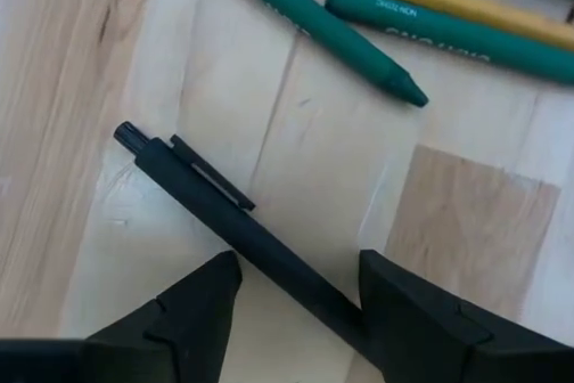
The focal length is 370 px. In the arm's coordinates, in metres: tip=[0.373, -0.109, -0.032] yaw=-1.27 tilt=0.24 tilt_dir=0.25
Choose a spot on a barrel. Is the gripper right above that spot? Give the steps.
Barrel: at (335, 307)
Spot straight below the gripper: (297, 272)
Offset right in the image ≈ 0.007 m
Offset up in the image ≈ -0.003 m
Image right, in the arm's axes = (cos(yaw), sin(yaw)) = (cos(-1.27), sin(-1.27)) = (0.296, -0.955)
Image up, in the arm's axes = (-sin(yaw), cos(yaw)) = (0.955, 0.296)
Move = offset right · image right + offset up · image up = 0.007 · (0.296, -0.955) + (-0.003) · (0.955, 0.296) = (-0.001, -0.008) m
Target = tip + move = (0.373, -0.109) + (-0.001, -0.008) = (0.372, -0.117) m
Distance to move = √((-0.001)² + (-0.008)²) = 0.008 m
Lined up (within 0.02 m)? 0.008 < 0.02, so yes
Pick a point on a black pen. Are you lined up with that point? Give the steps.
Black pen: at (227, 216)
Spot straight below the gripper: (297, 272)
Offset right in the image ≈ -0.019 m
Offset up in the image ≈ 0.020 m
Image right, in the arm's axes = (cos(yaw), sin(yaw)) = (cos(-1.27), sin(-1.27)) = (0.296, -0.955)
Image up, in the arm's axes = (-sin(yaw), cos(yaw)) = (0.955, 0.296)
Move = offset right · image right + offset up · image up = -0.019 · (0.296, -0.955) + 0.020 · (0.955, 0.296) = (0.013, 0.024) m
Target = tip + move = (0.373, -0.109) + (0.013, 0.024) = (0.386, -0.085) m
Distance to move = √(0.013² + 0.024²) = 0.027 m
Lined up (within 0.02 m)? 0.027 ≥ 0.02, so no
